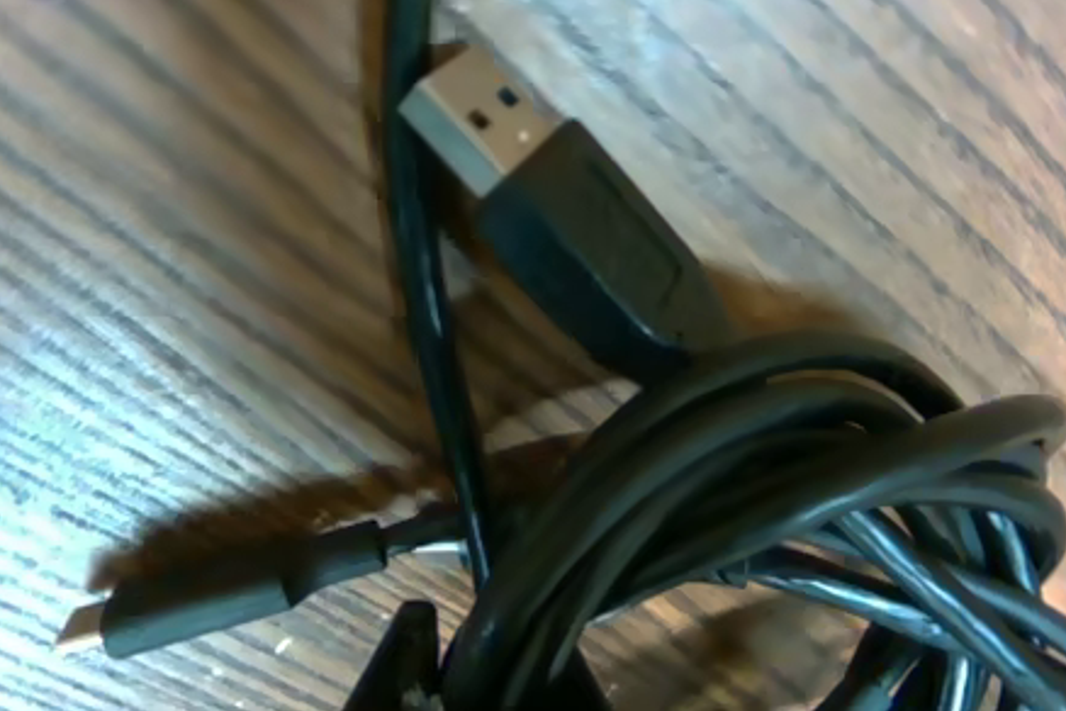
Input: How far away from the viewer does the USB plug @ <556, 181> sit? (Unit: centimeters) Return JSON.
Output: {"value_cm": 8.3}
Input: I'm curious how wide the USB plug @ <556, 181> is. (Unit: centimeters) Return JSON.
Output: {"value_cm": 1.7}
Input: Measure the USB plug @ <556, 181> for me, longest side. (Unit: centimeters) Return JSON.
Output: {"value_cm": 4.1}
